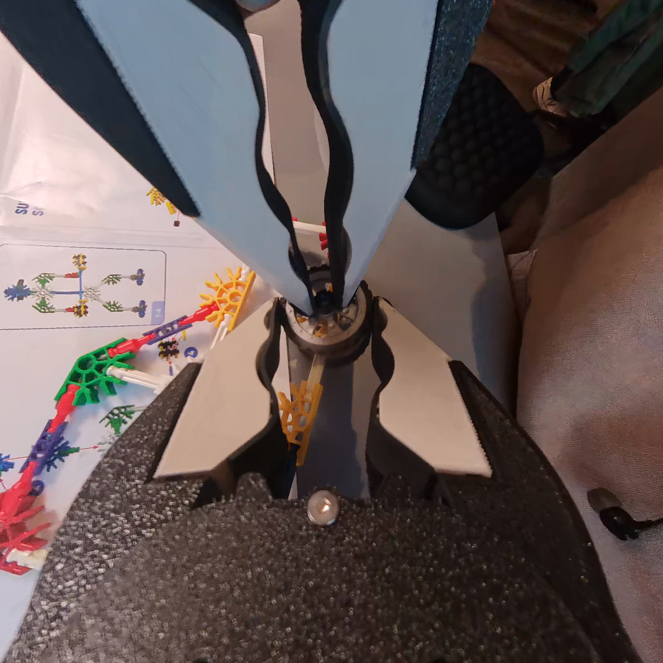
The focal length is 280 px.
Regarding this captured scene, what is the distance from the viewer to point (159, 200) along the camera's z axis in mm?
169

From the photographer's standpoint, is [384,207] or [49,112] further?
[49,112]

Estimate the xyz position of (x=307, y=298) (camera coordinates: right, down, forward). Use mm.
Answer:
(-9, -13, 110)

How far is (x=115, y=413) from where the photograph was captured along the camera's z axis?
13.7cm

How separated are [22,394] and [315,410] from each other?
135 millimetres

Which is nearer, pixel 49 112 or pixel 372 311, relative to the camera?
pixel 372 311

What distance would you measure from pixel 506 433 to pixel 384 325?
0.190 feet

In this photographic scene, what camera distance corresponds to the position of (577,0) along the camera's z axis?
2.059 meters

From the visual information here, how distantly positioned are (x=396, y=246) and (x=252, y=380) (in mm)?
163

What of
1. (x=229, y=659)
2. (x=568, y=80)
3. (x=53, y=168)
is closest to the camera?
(x=229, y=659)

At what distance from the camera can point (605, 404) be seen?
0.147 metres

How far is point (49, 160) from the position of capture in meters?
0.158

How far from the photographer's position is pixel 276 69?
0.220m

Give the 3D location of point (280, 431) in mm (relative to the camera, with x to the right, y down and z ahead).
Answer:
(-15, 29, 80)

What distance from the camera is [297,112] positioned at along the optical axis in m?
0.215

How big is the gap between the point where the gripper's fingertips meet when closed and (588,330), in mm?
147

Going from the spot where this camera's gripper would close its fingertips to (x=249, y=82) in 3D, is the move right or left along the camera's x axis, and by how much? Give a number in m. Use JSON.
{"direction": "left", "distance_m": 0.017}

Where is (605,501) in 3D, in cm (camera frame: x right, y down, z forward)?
(13.7, 8.5, 14.0)

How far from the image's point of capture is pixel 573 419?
15.8 centimetres

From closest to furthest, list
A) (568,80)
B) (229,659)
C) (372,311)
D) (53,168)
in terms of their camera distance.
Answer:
(229,659) < (372,311) < (53,168) < (568,80)

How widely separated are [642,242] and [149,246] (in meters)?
0.265

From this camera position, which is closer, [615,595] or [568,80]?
[615,595]

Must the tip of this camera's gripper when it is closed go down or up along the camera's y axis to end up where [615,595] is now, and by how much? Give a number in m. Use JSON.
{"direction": "down", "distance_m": 0.149}

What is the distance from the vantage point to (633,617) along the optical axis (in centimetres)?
13.7

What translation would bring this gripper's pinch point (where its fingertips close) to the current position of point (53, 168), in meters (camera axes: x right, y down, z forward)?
(-0.157, -0.078, 0.005)

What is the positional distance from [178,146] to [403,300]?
0.161m

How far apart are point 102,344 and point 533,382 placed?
0.251 metres
